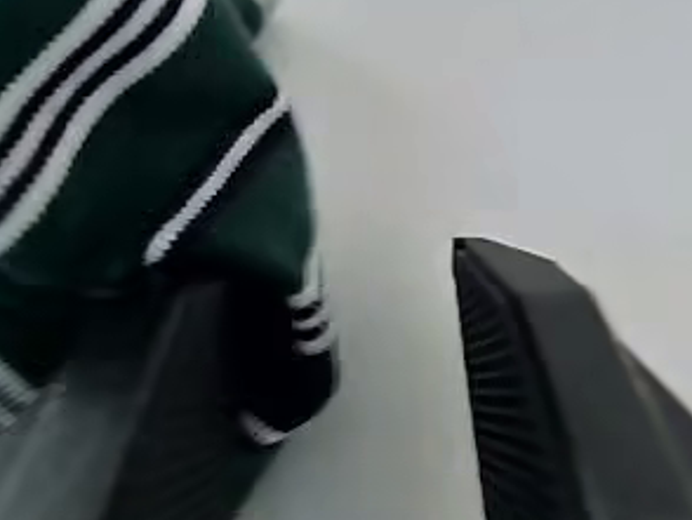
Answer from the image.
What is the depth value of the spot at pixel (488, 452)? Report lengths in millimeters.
Looks like 78 millimeters.
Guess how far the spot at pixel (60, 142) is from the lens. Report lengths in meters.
It's 0.073 meters away.
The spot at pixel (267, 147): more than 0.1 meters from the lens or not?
Nope
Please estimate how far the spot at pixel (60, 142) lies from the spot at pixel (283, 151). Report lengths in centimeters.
About 2.4 centimeters apart.
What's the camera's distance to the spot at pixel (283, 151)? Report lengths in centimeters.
It's 8.3 centimeters away.
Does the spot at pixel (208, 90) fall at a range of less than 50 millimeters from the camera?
Nope
